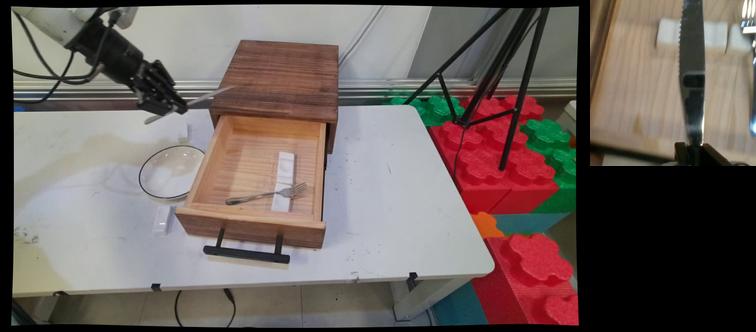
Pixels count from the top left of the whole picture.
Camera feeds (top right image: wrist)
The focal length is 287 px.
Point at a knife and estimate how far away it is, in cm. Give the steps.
Location: (693, 66)
Endpoints: (679, 76), (704, 76)
Apparent size = 704 − 679 = 25 px
Actual size ≈ 1.5 cm
Depth = focal length × actual size ÷ apparent size = 287 × 1.5 ÷ 25 = 17.2 cm
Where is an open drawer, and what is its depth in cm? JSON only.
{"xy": [634, 104], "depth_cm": 44.2}
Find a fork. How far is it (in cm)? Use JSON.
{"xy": [755, 85], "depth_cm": 42.9}
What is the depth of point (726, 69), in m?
0.442
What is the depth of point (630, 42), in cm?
46.9
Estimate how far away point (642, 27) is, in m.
0.474
